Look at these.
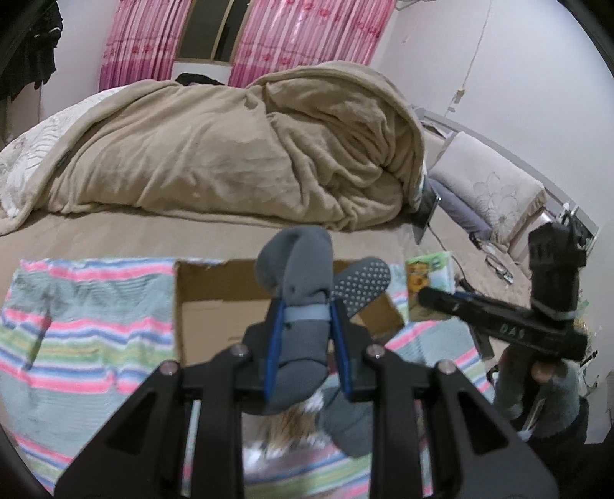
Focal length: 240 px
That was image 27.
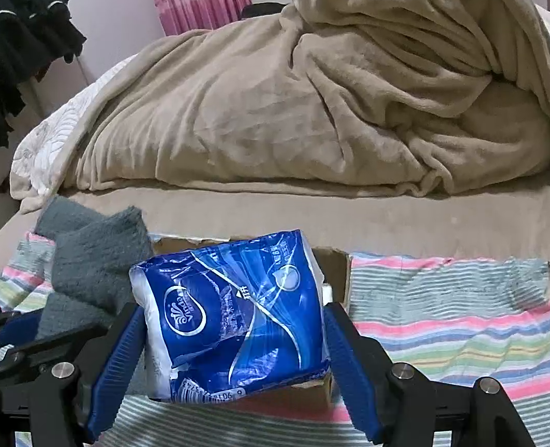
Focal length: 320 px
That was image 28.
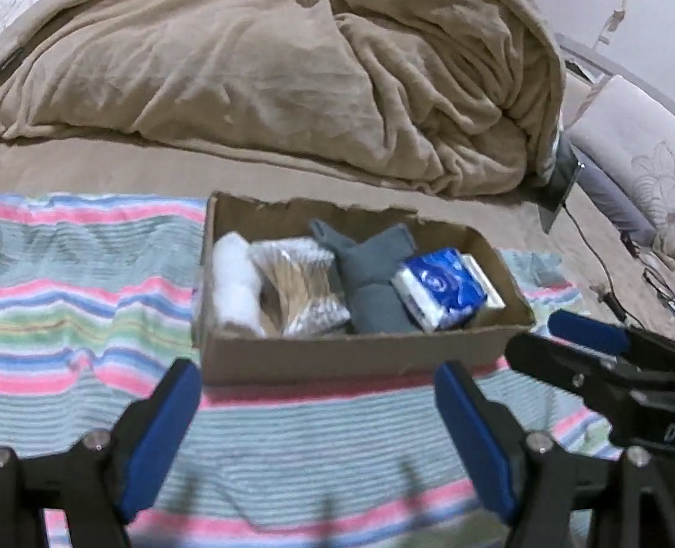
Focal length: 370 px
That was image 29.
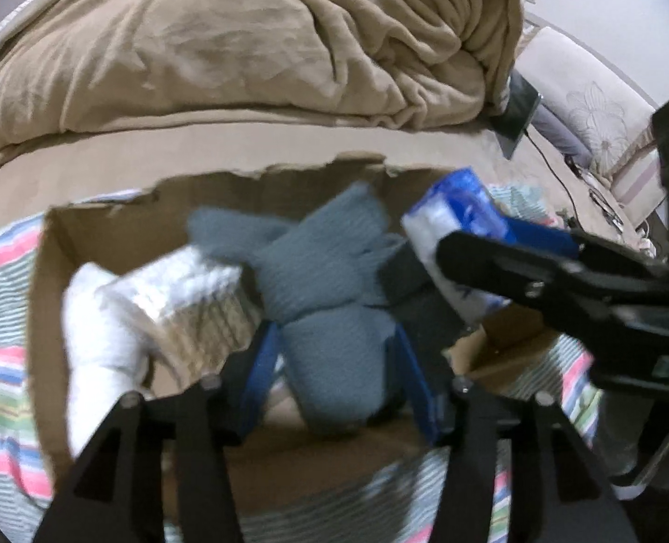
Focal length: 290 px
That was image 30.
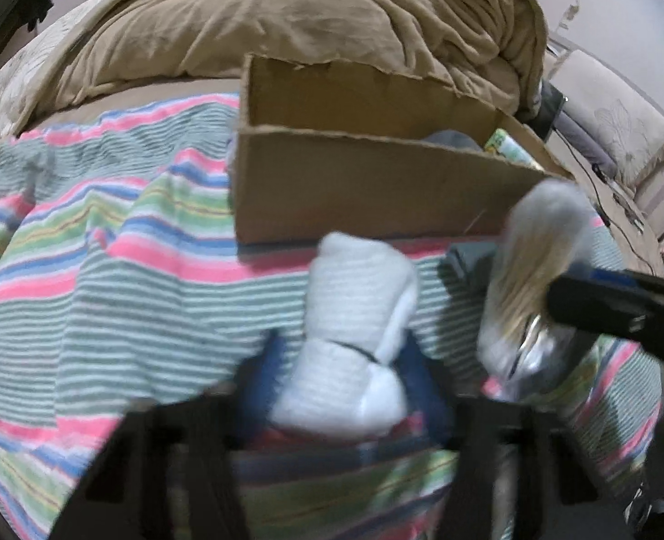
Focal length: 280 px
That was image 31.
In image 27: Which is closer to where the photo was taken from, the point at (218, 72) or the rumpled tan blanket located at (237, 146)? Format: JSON {"result": "rumpled tan blanket located at (237, 146)"}
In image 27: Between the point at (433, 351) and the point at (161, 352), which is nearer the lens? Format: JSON {"result": "point at (161, 352)"}
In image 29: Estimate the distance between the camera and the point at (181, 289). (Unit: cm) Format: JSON {"result_cm": 26.8}
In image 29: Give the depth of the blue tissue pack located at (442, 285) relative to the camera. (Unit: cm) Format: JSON {"result_cm": 28.0}
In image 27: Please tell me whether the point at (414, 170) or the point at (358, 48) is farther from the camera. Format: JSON {"result": "point at (358, 48)"}
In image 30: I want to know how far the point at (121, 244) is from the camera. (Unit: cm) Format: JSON {"result_cm": 11.4}
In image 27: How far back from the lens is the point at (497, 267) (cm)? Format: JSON {"result_cm": 74.4}
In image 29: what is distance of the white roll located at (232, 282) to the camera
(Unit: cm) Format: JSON {"result_cm": 23.7}
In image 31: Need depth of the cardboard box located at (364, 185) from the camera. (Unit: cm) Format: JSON {"result_cm": 11.6}
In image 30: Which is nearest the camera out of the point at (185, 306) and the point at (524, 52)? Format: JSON {"result": "point at (185, 306)"}
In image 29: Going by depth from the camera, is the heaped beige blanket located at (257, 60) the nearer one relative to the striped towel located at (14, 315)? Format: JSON {"result": false}
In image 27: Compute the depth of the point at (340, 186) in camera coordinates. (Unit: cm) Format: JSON {"result_cm": 53.7}
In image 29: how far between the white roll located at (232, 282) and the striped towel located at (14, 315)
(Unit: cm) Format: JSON {"result_cm": 17.6}
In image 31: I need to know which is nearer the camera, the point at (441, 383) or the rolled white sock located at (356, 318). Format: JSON {"result": "point at (441, 383)"}
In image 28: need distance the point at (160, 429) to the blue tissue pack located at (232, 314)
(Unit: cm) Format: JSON {"result_cm": 21.0}
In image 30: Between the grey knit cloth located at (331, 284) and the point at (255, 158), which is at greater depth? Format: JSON {"result": "point at (255, 158)"}
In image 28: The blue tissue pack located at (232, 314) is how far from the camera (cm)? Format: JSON {"result_cm": 10.7}
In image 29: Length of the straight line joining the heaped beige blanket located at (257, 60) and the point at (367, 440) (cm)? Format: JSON {"result_cm": 43.1}
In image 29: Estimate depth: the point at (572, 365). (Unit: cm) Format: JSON {"result_cm": 12.7}
